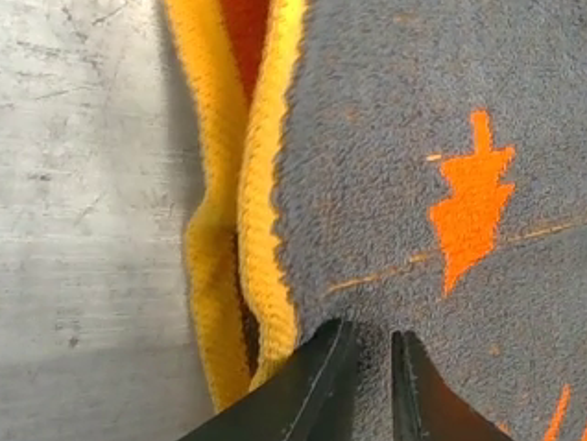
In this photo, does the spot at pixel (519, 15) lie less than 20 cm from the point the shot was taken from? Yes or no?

yes

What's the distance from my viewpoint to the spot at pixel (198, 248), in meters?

0.127

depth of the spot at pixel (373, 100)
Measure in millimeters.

138

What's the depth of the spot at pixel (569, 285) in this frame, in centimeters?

19.4

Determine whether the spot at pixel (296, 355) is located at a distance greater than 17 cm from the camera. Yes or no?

no

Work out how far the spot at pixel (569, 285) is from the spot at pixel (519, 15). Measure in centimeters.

7.7

